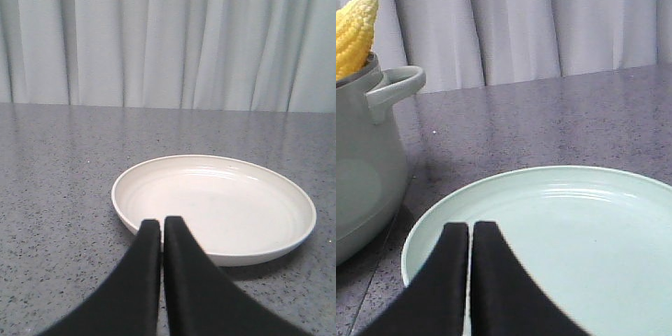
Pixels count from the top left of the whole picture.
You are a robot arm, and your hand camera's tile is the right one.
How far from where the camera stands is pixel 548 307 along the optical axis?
81mm

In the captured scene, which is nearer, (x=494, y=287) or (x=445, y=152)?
(x=494, y=287)

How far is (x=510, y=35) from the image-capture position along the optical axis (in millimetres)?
753

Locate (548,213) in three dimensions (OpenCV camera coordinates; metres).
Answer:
(0.034, 0.036, 0.361)

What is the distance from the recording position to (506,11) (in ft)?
2.428

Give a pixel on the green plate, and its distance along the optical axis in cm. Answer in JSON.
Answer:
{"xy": [582, 249], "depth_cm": 32.1}

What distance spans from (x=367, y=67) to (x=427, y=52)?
455mm

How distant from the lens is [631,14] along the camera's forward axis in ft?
2.399

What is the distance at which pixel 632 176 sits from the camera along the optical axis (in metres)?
0.359

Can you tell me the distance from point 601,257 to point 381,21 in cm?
57.2

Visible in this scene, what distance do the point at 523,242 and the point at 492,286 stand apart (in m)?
0.249

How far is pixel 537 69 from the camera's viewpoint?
772mm

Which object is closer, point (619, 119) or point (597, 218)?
point (597, 218)

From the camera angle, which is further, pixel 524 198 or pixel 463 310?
pixel 524 198

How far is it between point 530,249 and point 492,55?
0.506 metres

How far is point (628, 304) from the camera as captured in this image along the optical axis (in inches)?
10.60

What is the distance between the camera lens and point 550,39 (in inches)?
29.49

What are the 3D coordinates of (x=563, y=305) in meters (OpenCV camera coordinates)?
(0.034, 0.079, 0.275)
